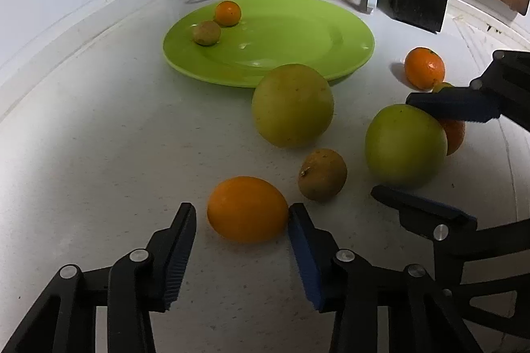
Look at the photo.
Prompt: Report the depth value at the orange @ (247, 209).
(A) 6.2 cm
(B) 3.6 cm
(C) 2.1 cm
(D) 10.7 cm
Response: (D)

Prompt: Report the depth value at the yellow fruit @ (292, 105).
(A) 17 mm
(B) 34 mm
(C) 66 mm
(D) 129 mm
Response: (D)

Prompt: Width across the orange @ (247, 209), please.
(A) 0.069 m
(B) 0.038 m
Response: (B)

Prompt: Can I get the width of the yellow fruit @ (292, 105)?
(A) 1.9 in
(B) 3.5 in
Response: (A)

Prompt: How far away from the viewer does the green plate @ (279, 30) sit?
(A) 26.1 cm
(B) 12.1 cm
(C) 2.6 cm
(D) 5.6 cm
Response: (A)

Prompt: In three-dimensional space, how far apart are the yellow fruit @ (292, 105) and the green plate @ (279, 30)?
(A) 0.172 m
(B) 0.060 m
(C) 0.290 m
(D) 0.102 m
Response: (A)

